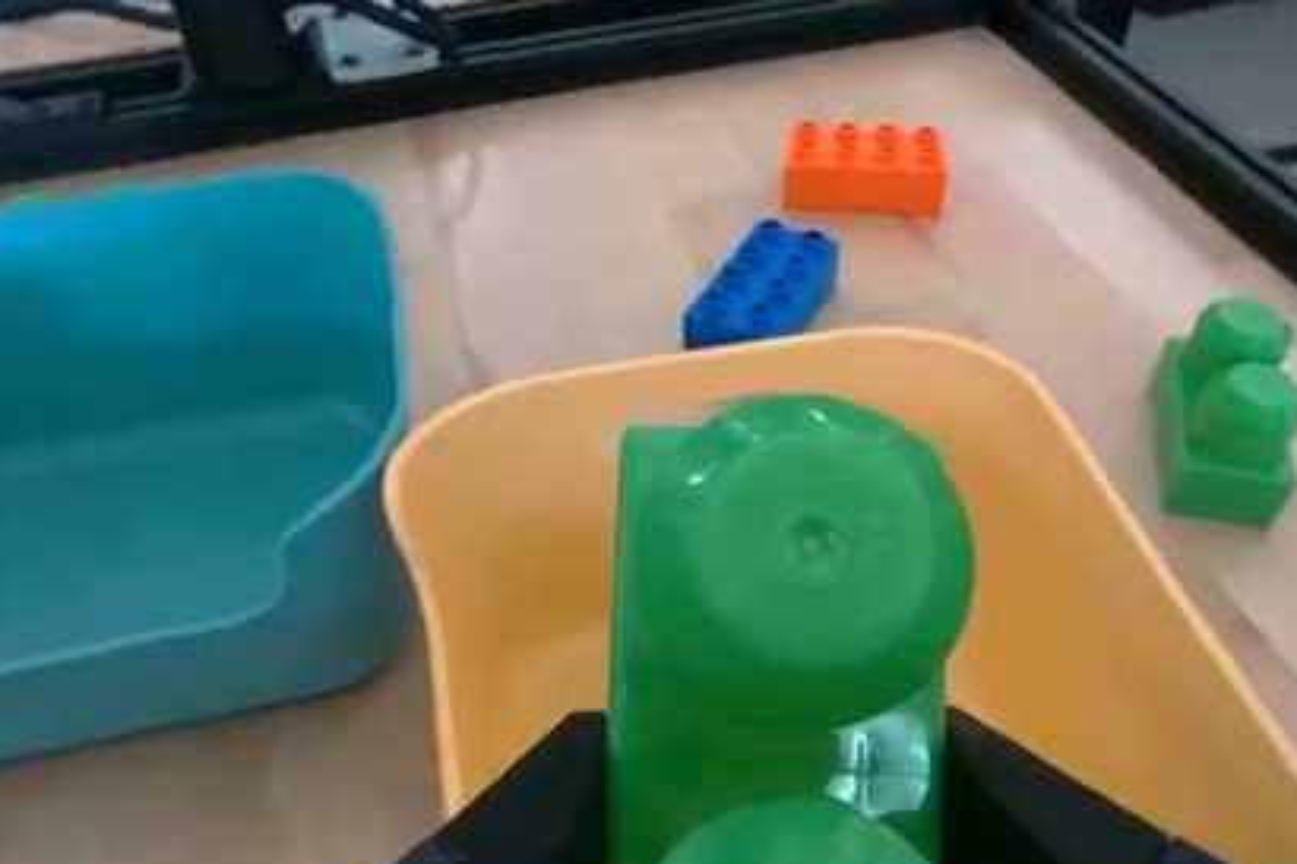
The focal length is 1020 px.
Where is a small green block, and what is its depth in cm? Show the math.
Position in the image: (1232, 406)
Edge pixels: (1230, 302), (1230, 520)
Apparent size = 520 - 302 = 218 px
True size: about 6.4 cm
Depth = focal length * true size / apparent size = 1020 * 6.4 / 218 = 29.9 cm
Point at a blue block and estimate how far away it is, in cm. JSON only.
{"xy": [767, 289], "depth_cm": 34.0}
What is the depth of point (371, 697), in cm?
26.2
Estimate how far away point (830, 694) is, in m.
0.071
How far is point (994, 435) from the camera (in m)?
0.225
